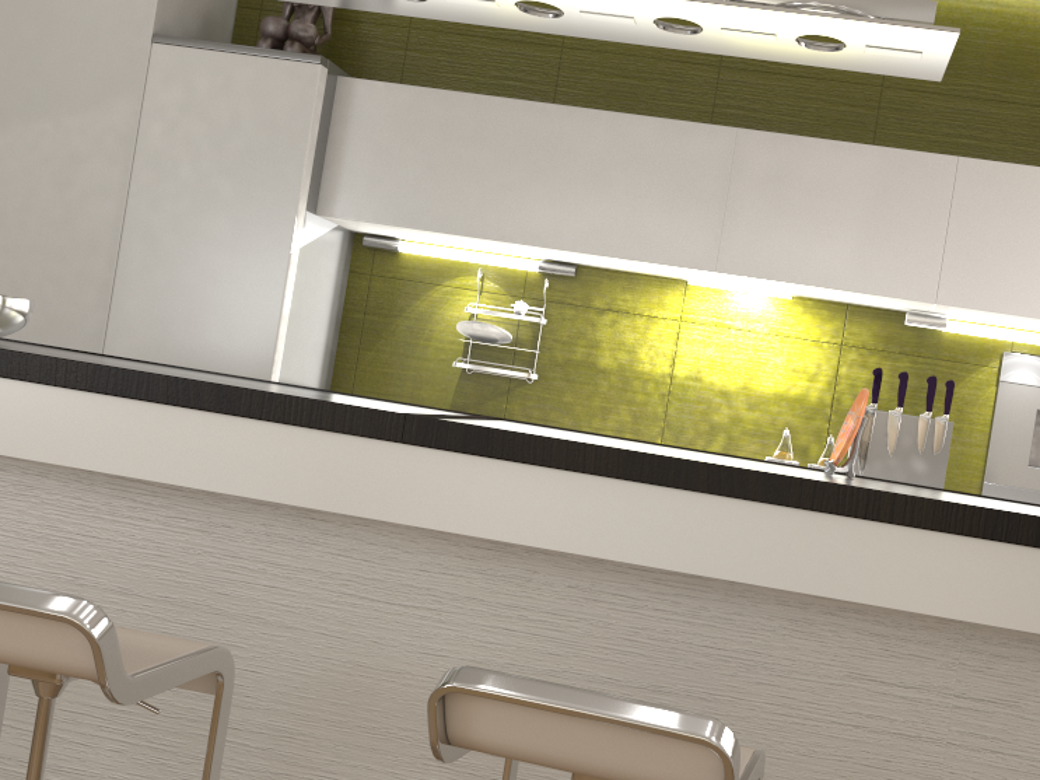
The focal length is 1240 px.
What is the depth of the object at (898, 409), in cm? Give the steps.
Edge pixels: (903, 372), (888, 453)
True size ~ 25.1 cm
Size in the image = sqrt((903 - 888)**2 + (453 - 372)**2) = 82 px
Distance = focal length * true size / size in the image = 1240 * 25.1 / 82 = 379.6 cm
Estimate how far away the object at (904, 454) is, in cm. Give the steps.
Edge pixels: (861, 432), (952, 445)
True size ~ 28.1 cm
Size in the image = sqrt((952 - 861)**2 + (445 - 432)**2) = 92 px
Distance = focal length * true size / size in the image = 1240 * 28.1 / 92 = 378.7 cm
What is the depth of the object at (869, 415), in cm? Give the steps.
Edge pixels: (879, 368), (858, 475)
True size ~ 33.1 cm
Size in the image = sqrt((879 - 858)**2 + (475 - 368)**2) = 109 px
Distance = focal length * true size / size in the image = 1240 * 33.1 / 109 = 376.6 cm
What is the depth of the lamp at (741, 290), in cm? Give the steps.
Edge pixels: (689, 286), (794, 295)
True size ~ 33.5 cm
Size in the image = sqrt((794 - 689)**2 + (295 - 286)**2) = 105 px
Distance = focal length * true size / size in the image = 1240 * 33.5 / 105 = 395.6 cm
